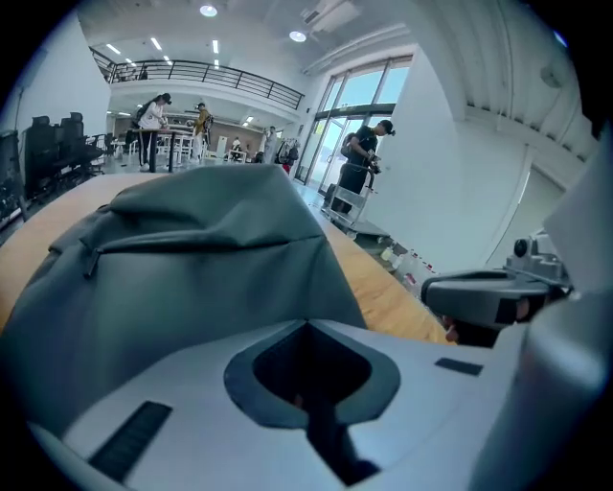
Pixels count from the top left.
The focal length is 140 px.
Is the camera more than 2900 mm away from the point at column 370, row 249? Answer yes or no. No.
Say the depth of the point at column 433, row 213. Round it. 165 cm.
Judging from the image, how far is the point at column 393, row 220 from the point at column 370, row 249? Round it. 83 cm.
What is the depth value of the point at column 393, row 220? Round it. 219 cm.
